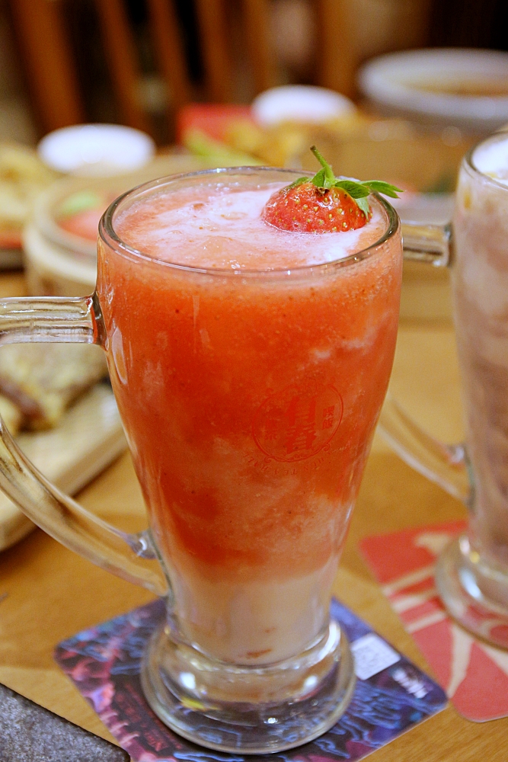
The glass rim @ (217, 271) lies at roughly 31.0 centimetres from the camera.
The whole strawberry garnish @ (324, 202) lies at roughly 33.2 centimetres from the camera.
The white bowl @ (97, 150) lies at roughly 83.0 centimetres from the camera.
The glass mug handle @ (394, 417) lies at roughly 41.9 centimetres from the camera.
